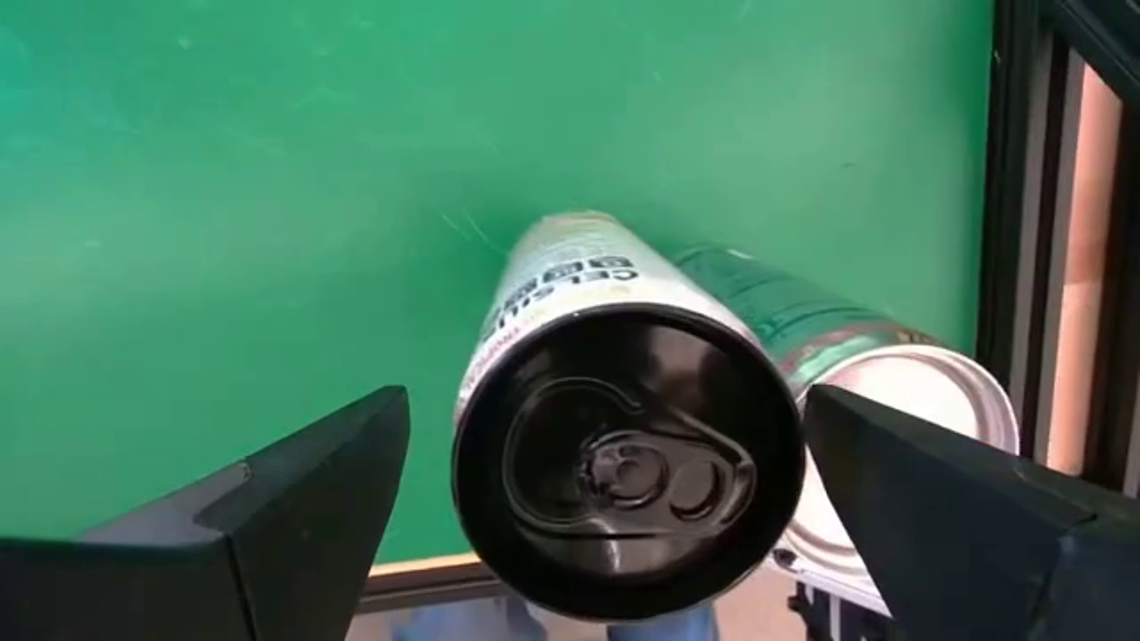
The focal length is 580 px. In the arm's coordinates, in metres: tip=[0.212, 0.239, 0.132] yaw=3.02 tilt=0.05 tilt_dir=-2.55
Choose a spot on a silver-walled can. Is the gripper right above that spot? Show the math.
Silver-walled can: at (631, 549)
Going straight down, the gripper lands at: (626, 420)
Offset right in the picture ≈ 0.000 m
Offset up in the picture ≈ -0.015 m
Picture right, in the arm's axes = (cos(yaw), sin(yaw)) = (cos(3.02), sin(3.02)) = (-0.993, 0.121)
Picture up, in the arm's axes = (-sin(yaw), cos(yaw)) = (-0.121, -0.993)
Move = offset right · picture right + offset up · picture up = 0.000 · (-0.993, 0.121) + (-0.015) · (-0.121, -0.993) = (0.002, 0.015) m
New position = tip + move = (0.212, 0.239) + (0.002, 0.015) = (0.214, 0.254) m
Distance to move = √(0.002² + 0.015²) = 0.015 m
Lined up (within 0.02 m)? 0.015 < 0.02, so yes
